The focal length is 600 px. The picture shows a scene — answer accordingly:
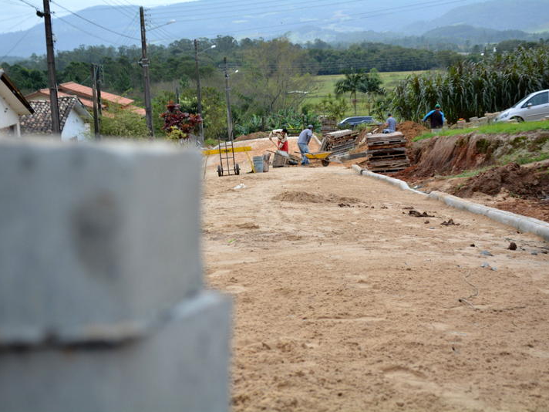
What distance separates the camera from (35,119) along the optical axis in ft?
133

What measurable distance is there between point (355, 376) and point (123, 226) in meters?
3.00

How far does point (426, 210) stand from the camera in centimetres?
1204

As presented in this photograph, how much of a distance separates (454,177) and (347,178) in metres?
3.92

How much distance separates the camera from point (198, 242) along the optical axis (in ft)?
3.63

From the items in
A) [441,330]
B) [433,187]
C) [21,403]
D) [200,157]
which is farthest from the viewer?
[433,187]

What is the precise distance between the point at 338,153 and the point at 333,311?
25272mm

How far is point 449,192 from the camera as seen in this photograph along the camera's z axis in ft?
48.5

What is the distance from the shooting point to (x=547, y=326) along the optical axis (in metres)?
4.70

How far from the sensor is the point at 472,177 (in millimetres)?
14756

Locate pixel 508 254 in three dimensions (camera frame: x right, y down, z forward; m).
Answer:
(2.95, 0.62, 7.56)

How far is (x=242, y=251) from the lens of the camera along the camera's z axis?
781 cm

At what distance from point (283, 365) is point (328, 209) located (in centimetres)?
817

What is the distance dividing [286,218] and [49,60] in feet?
43.5

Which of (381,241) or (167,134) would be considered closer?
(381,241)

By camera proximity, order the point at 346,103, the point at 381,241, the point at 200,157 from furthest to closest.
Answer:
the point at 346,103 → the point at 381,241 → the point at 200,157

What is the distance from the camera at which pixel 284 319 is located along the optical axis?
4759 millimetres

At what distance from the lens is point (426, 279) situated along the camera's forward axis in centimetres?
602

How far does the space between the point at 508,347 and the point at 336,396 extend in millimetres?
1596

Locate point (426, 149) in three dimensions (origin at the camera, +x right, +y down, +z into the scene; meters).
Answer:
(5.71, -2.12, 22.47)

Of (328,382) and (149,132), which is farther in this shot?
(149,132)

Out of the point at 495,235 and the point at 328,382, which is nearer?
the point at 328,382

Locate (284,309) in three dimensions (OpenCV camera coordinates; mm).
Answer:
(87, 869, 5013)
